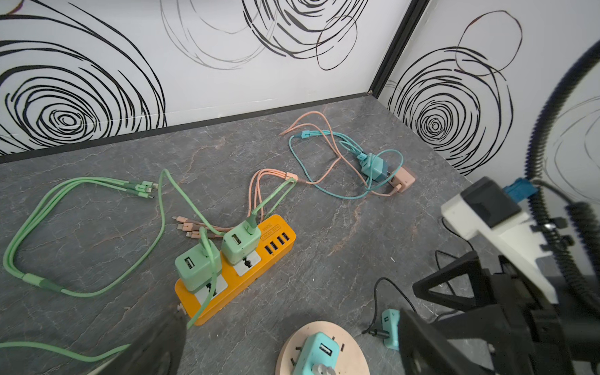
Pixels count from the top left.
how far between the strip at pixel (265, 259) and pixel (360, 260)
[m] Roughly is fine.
0.16

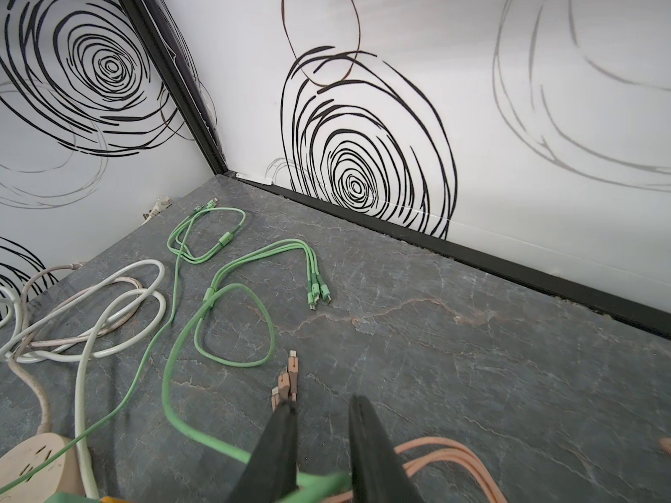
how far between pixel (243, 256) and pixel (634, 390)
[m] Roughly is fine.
0.39

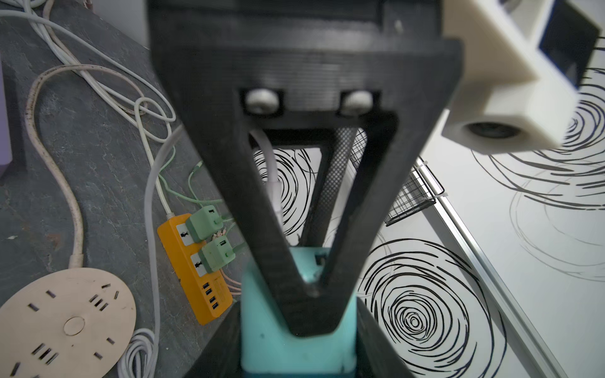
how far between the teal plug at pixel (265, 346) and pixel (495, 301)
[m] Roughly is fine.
0.57

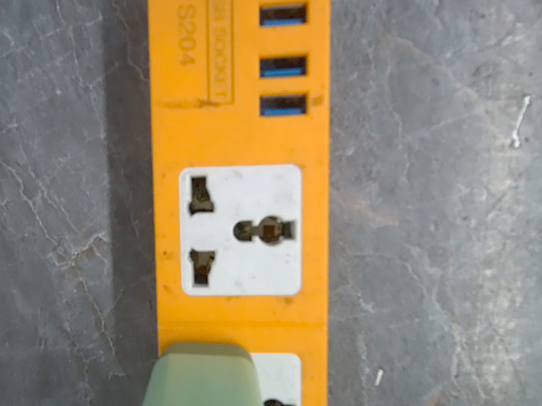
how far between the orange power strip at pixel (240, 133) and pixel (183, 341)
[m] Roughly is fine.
0.06

